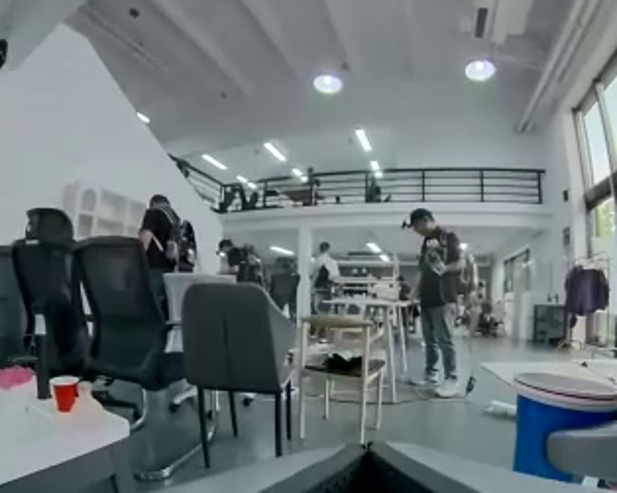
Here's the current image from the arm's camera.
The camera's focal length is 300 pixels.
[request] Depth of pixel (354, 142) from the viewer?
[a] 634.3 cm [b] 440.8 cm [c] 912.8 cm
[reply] a
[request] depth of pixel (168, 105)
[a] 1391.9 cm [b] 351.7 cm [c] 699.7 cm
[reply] c
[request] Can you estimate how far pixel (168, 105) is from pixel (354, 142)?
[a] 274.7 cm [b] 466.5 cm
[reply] b
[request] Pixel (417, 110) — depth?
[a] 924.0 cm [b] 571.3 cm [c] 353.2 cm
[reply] b
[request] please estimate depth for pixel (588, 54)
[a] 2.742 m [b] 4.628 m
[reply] a
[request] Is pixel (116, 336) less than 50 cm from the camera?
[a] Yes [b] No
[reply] b
